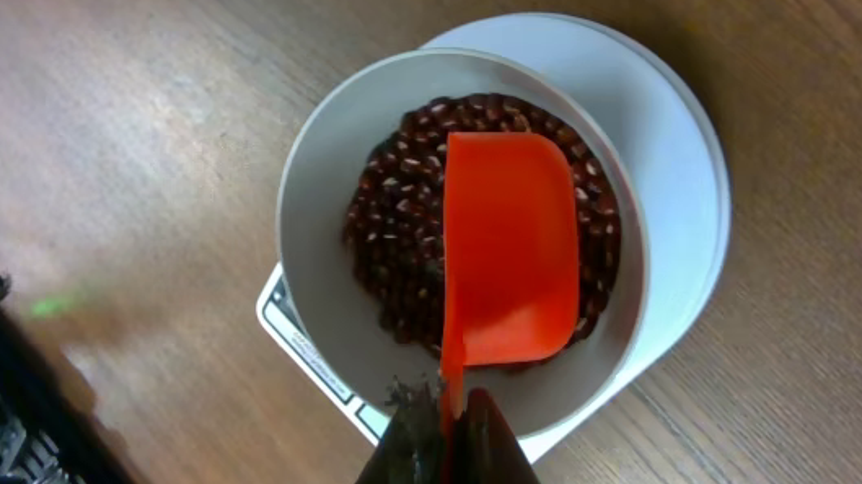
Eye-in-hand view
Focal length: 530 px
- Estimate the sideways and vertical offset of the orange scoop at (510,245) from the gripper's line of sight. No need to be exact. Use a full sentence.
- The lateral and vertical move bringing the gripper in line with the orange scoop at (510,245) is 0.01 metres right and 0.02 metres up.
- If the gripper moves 0.015 metres in the direction it points, is it still short of the orange scoop at (510,245), or not? Reply YES or NO.
- YES.
- how to center the jaws on the scale at (683,189)? left or right, up or down, how much
No need to be exact. Use a full sentence.
- Lining the jaws up with the scale at (683,189) requires a translation of 0.07 metres right and 0.01 metres up.
- How far must I translate sideways so my jaws align with the white bowl at (320,171)? No need to be exact. Use a full sentence.
- Laterally, the white bowl at (320,171) lies away from the gripper tips by 0.05 metres left.
- How far ahead of the fingertips, along the gripper's axis, is the white bowl at (320,171)? No need to be exact. Use a full sentence.
- The fingertips would draw even with the white bowl at (320,171) after a forward move of 0.10 metres.
